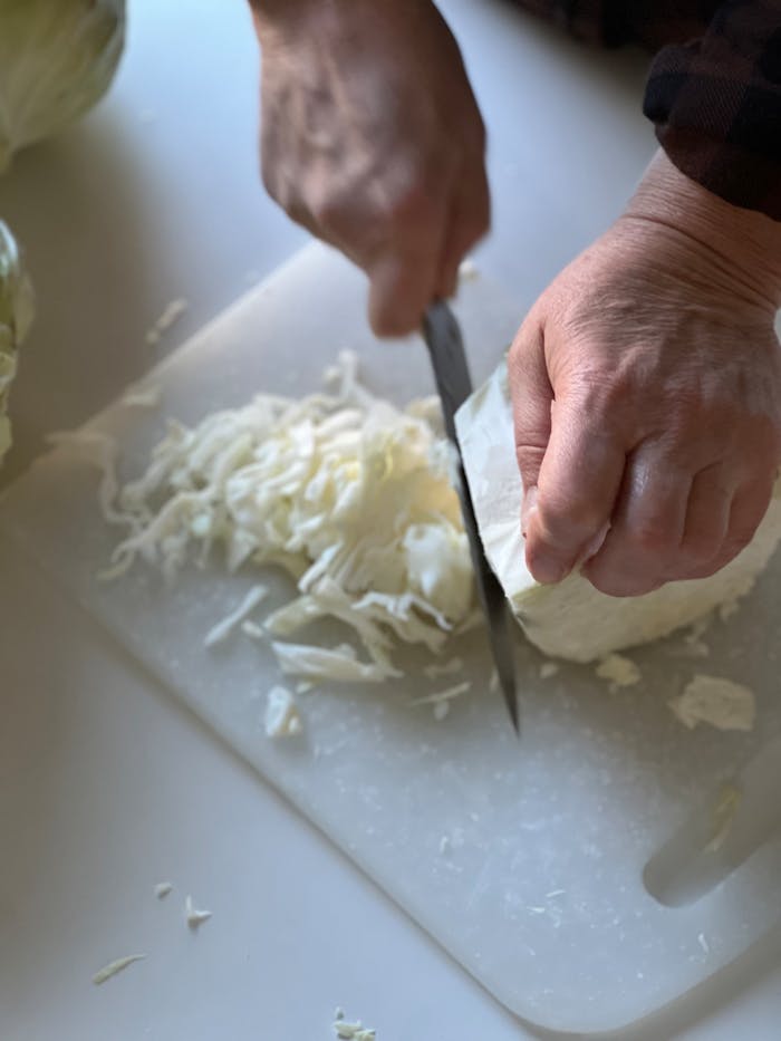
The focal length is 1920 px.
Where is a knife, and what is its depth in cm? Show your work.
Position in the image: (453, 397)
Opposite edges: (436, 300), (517, 732)
Size in the image = √((517 - 436)² + (732 - 300)²) = 440 px
Actual size ≈ 16.5 cm
Distance from the camera = focal length × actual size / size in the image = 1920 × 16.5 / 440 = 72.0 cm
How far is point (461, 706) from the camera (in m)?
0.73
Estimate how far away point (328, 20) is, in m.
0.72
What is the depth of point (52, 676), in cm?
75.2
